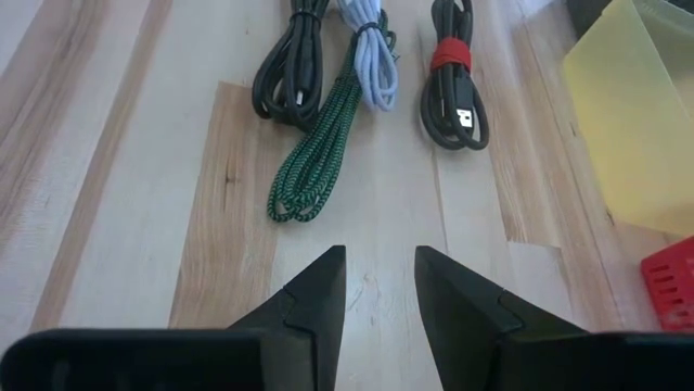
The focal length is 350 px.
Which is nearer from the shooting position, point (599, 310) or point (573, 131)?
point (599, 310)

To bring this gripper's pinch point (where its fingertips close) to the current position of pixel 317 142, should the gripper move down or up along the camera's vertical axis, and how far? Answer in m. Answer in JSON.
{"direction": "up", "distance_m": 0.046}

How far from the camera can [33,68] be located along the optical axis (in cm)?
16.1

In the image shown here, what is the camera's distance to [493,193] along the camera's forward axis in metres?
0.229

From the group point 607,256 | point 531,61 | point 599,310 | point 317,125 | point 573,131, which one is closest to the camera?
point 317,125

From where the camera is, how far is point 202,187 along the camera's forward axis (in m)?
0.165

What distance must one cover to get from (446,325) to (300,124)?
0.125 meters

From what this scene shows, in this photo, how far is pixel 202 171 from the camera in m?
0.169

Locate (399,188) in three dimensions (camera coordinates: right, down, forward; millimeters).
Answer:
(30, -5, 204)

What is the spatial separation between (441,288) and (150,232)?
12.6 cm

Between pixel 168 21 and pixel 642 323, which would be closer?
pixel 168 21

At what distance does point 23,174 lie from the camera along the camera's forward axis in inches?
5.60

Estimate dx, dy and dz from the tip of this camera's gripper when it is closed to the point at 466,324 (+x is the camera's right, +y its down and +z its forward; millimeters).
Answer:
(14, 7, -38)

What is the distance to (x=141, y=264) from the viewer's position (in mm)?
144

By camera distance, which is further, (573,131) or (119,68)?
(573,131)

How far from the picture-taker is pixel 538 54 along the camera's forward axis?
0.320 meters

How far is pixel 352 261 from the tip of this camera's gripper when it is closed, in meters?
0.068

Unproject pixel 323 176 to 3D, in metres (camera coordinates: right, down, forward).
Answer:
(-0.011, -0.010, 0.165)

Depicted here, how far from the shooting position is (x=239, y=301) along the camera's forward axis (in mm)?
150

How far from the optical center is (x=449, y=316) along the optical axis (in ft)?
0.261

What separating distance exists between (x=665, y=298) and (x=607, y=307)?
0.041 meters

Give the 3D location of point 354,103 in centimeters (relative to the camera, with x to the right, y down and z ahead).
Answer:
(0.3, -5.3, 19.8)

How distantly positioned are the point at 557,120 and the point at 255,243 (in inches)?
10.38

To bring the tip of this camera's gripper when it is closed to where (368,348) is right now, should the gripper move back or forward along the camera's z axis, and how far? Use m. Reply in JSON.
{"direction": "forward", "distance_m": 0.052}

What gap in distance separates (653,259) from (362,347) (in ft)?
0.710

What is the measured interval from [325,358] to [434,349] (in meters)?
0.034

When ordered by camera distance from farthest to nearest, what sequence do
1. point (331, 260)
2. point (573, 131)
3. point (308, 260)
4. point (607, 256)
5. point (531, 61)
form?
point (531, 61) > point (573, 131) > point (607, 256) > point (308, 260) > point (331, 260)
